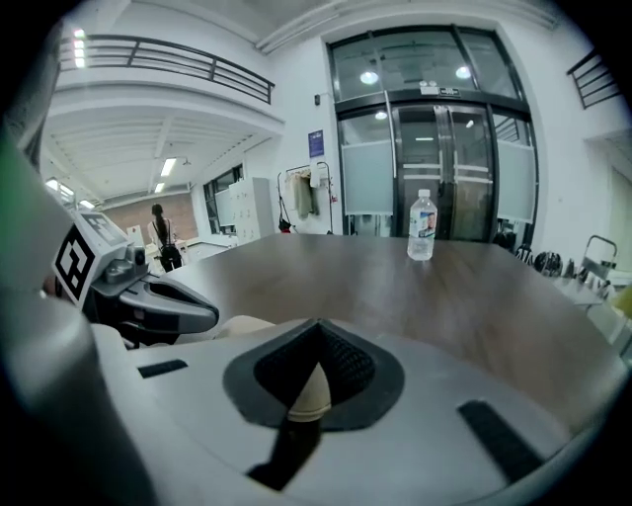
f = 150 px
Distance of the spot at [319, 139] from the lens in feet? Reply in plain English.
Answer:
7.4 ft or so.
Which of the spot at [356, 139] or the spot at [218, 200] is the shorter distance from the camera? Reply in plain English.
Answer:
The spot at [356, 139] sits closer.
What's the camera depth reading for the spot at [379, 142] in feet? Reply in plain English.
Answer:
The camera is 6.8 ft from the spot at [379, 142].
what is distance of the spot at [318, 283] to the camera
Answer in feet. Reply in plain English.
Answer:
About 1.1 ft.
Is the spot at [384, 167] located more distant from the camera compared to the spot at [271, 168]? Reply YES or NO.
Answer:
NO
Using depth, how far is the spot at [318, 283] from the spot at [218, 200] in feet? Reply in plain English.
Answer:
That's roughly 19.7 ft.
